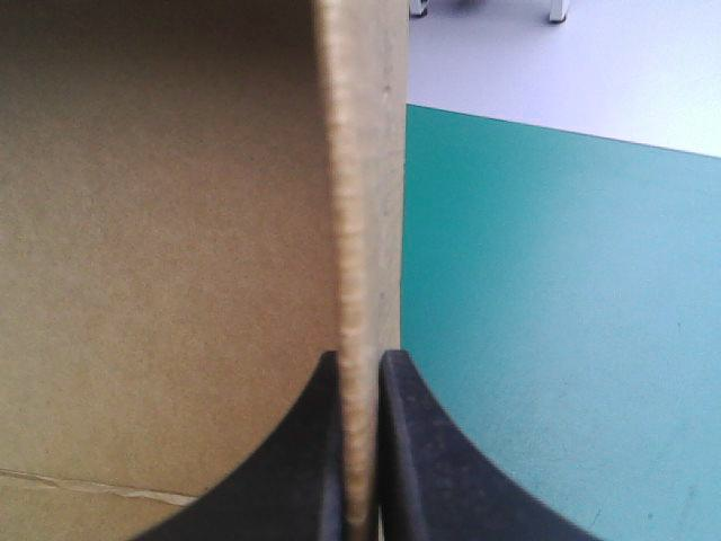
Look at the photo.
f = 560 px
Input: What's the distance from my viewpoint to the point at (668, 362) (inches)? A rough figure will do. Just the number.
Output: 19
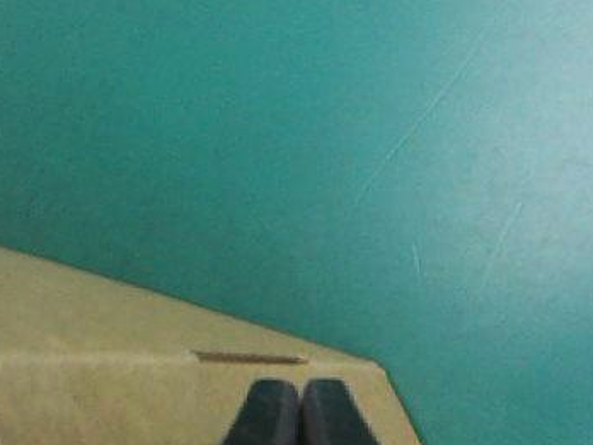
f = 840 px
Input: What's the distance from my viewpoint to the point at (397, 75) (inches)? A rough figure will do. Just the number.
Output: 11
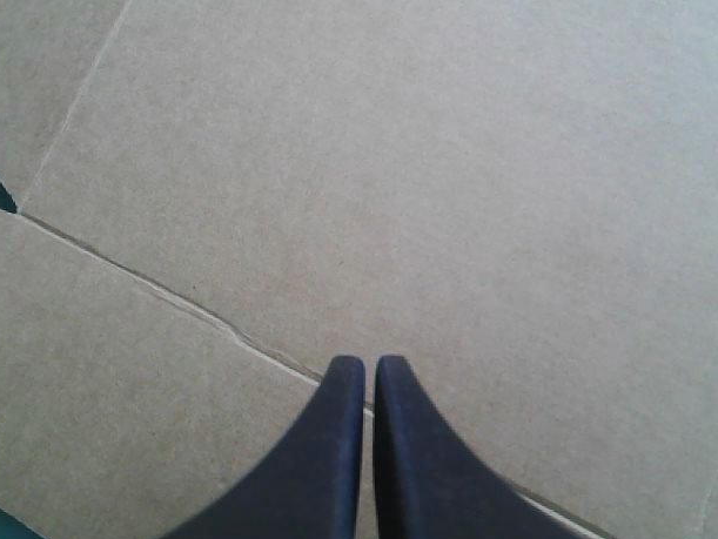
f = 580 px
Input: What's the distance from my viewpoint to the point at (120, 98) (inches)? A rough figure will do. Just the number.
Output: 10
